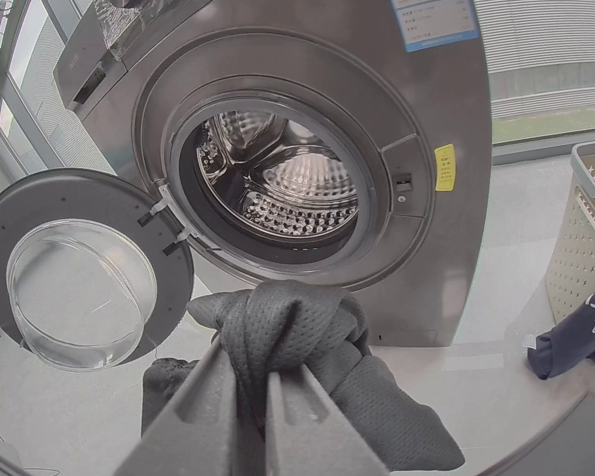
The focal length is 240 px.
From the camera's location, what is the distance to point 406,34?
0.16 m

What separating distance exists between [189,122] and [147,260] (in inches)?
11.10

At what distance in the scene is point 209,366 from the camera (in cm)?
7.0

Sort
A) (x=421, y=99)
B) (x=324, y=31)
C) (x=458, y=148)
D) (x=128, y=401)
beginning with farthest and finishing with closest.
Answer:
(x=128, y=401) > (x=458, y=148) > (x=421, y=99) > (x=324, y=31)

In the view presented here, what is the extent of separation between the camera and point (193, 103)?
0.26 metres

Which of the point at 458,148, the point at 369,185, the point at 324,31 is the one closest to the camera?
the point at 324,31

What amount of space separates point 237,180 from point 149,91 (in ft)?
1.31

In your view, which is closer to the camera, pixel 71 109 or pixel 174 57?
pixel 174 57

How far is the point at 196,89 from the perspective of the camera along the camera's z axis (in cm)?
24.3

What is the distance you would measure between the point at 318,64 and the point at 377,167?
12.9 centimetres

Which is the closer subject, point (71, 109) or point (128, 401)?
point (71, 109)

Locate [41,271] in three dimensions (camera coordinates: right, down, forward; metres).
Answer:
(-0.436, 0.078, 0.279)

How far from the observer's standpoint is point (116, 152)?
13.61 inches

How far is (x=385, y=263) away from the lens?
373 millimetres

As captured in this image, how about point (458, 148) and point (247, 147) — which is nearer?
point (458, 148)

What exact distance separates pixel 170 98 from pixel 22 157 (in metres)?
3.37

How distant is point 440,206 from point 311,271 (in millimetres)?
234

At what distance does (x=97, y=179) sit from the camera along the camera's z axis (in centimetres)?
30.5

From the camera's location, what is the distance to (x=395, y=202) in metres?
0.29

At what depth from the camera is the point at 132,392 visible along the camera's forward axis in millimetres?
654

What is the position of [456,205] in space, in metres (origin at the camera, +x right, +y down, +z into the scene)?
(0.187, -0.033, 0.265)

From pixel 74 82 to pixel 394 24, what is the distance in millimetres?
456

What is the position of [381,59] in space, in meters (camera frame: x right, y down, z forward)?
(0.081, -0.152, 0.179)
